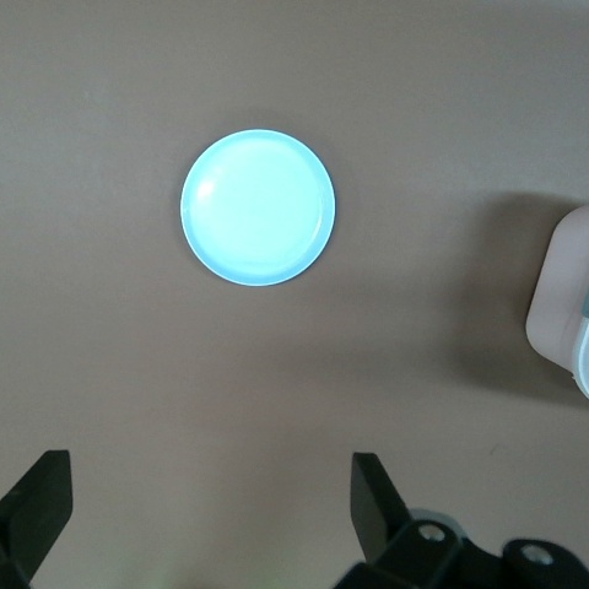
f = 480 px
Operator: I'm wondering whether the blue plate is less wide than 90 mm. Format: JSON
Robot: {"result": false}
